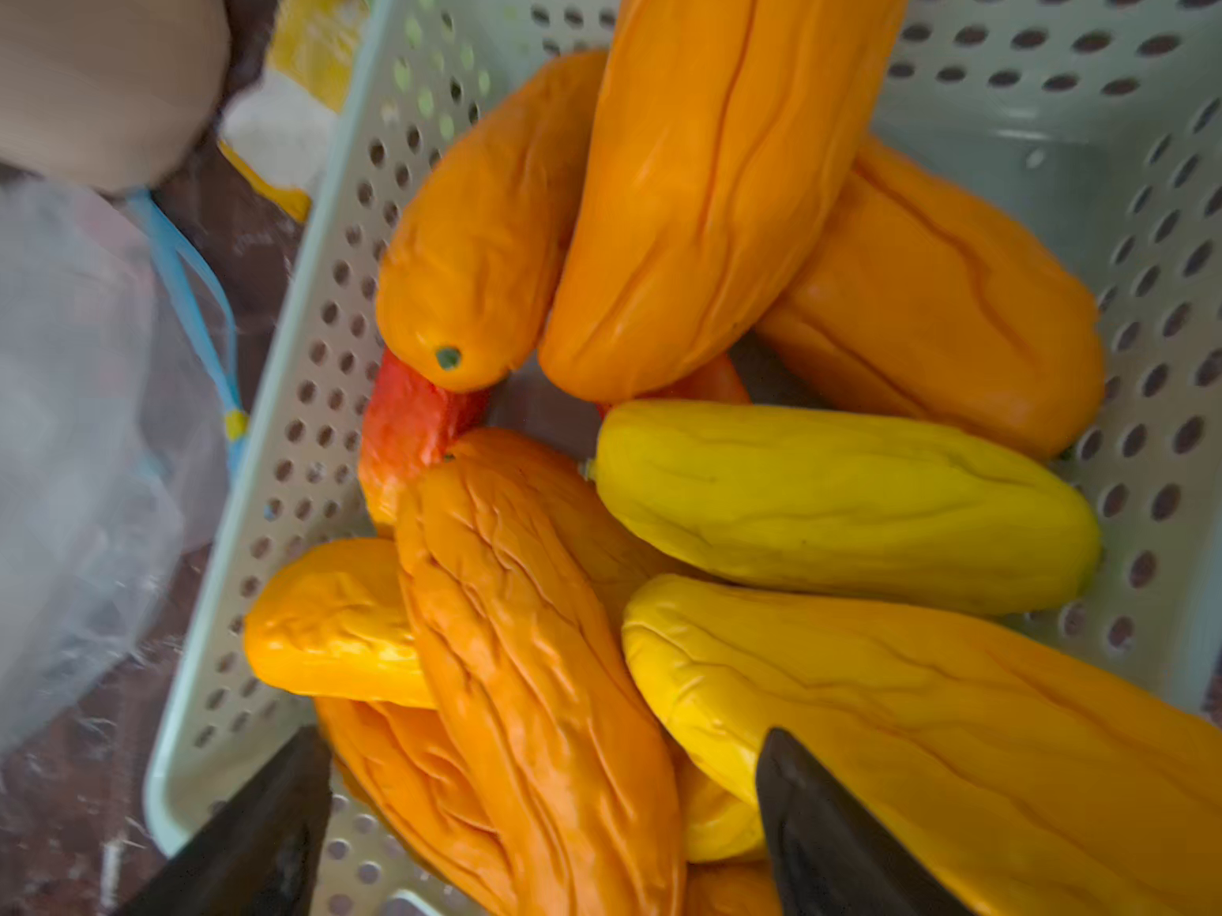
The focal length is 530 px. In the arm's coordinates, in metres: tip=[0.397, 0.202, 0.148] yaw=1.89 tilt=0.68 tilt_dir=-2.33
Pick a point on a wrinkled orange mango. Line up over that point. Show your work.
Wrinkled orange mango: at (535, 666)
Going straight down, the gripper lands at: (607, 673)
Gap right in the image ≈ -0.017 m
Gap up in the image ≈ 0.002 m
Image right, in the arm's axes = (cos(yaw), sin(yaw)) = (cos(1.89), sin(1.89)) = (-0.314, 0.949)
Image up, in the arm's axes = (-sin(yaw), cos(yaw)) = (-0.949, -0.314)
Move = gap right × image right + gap up × image up = -0.017 × (-0.314, 0.949) + 0.002 × (-0.949, -0.314) = (0.003, -0.017) m
Goal = tip + move = (0.397, 0.202) + (0.003, -0.017) = (0.400, 0.185) m
Distance to move = √(0.003² + (-0.017)²) = 0.017 m
Already lined up (within 0.02 m)? 0.017 < 0.02, so yes
